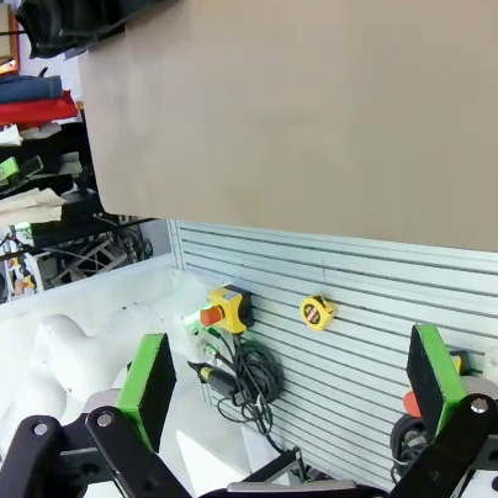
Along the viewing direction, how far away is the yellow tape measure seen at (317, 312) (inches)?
~29.9 inches
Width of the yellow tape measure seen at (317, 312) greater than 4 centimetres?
yes
